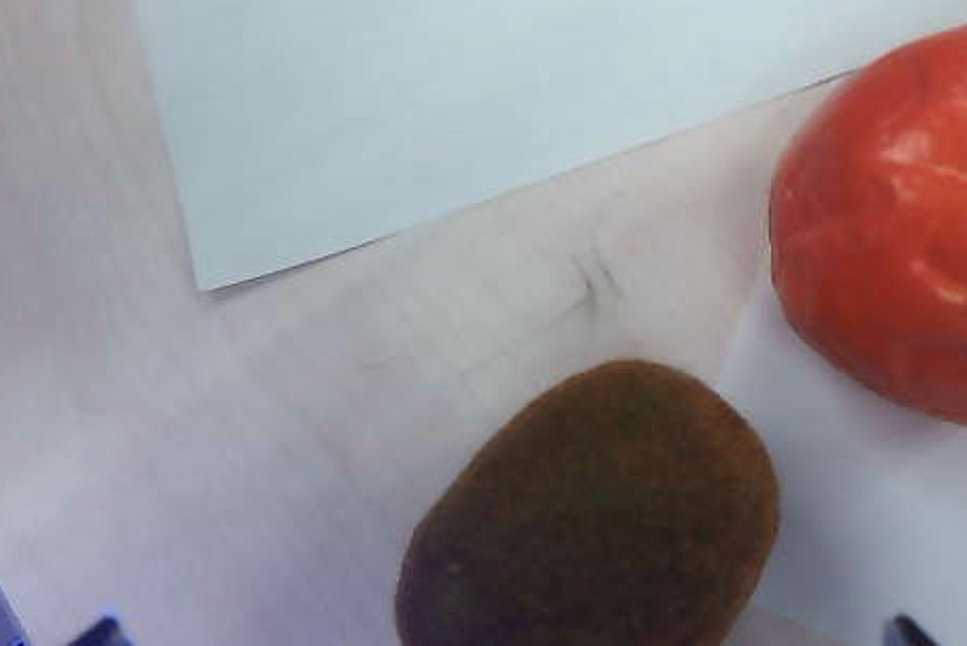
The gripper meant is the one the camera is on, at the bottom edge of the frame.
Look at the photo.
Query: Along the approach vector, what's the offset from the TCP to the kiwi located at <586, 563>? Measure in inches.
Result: 1.5
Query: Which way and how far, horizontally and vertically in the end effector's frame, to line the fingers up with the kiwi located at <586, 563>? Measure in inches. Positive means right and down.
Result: (0.3, 1.4)
